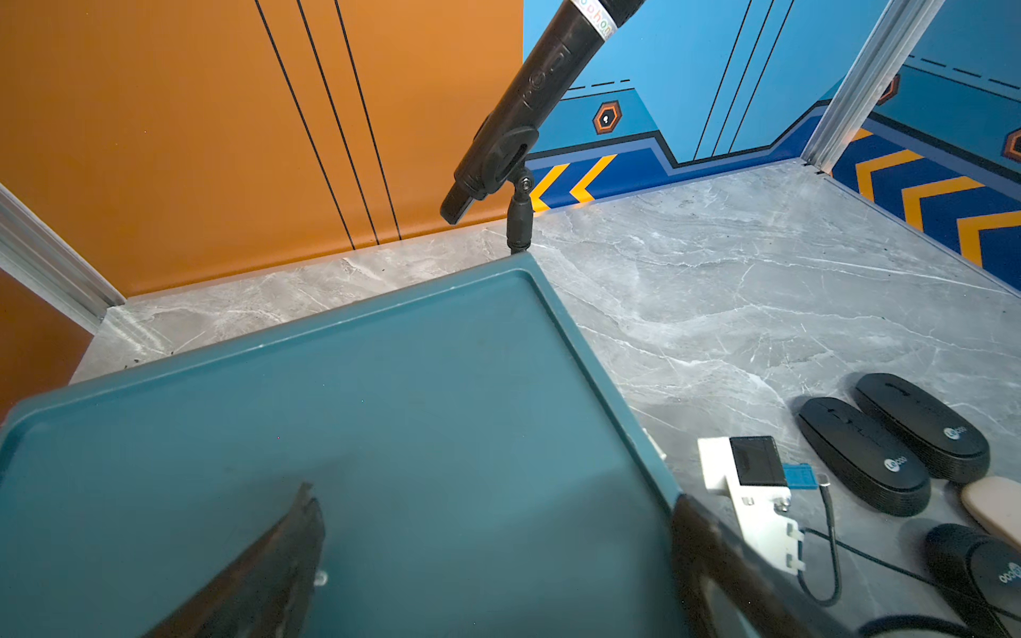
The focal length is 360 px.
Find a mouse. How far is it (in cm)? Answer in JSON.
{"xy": [873, 463], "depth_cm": 29.5}
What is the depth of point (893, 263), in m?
0.480
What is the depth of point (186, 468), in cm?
12.6
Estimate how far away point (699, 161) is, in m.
0.638
